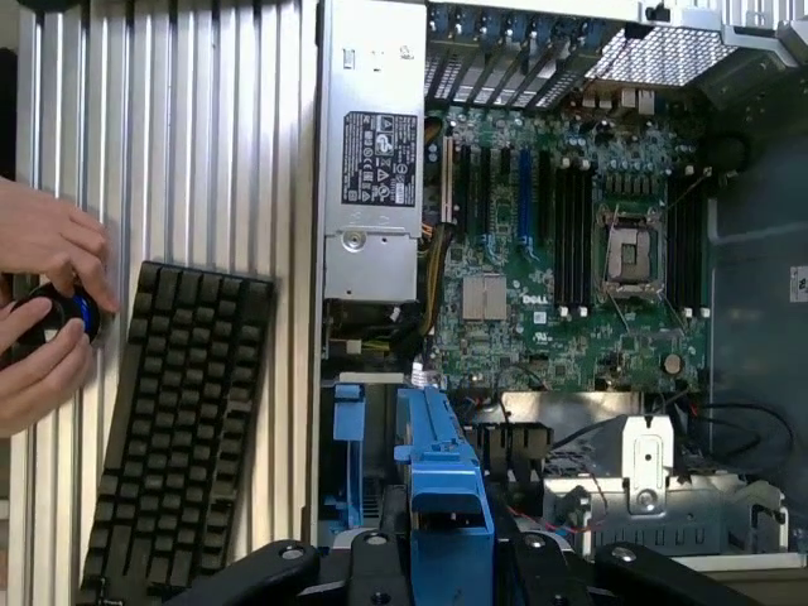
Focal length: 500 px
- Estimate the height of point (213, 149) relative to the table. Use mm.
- around 0mm
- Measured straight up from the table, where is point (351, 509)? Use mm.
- around 122mm
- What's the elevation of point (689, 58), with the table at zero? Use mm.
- around 108mm
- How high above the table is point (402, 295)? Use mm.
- around 161mm
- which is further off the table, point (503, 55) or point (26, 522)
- point (503, 55)
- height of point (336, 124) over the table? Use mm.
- around 165mm
